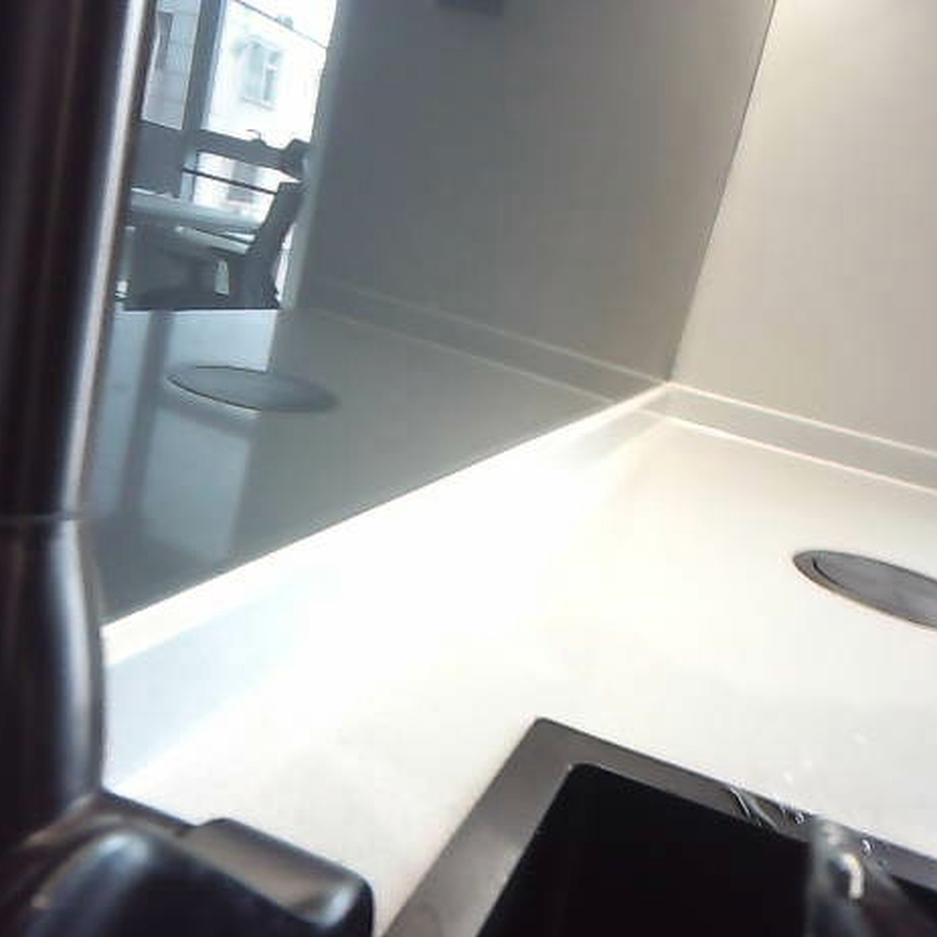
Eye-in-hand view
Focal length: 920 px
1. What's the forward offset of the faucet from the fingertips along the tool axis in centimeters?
roughly 6.5cm
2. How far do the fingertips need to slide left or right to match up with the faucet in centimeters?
left 7.5cm
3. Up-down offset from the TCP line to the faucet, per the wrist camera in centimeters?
up 2.2cm
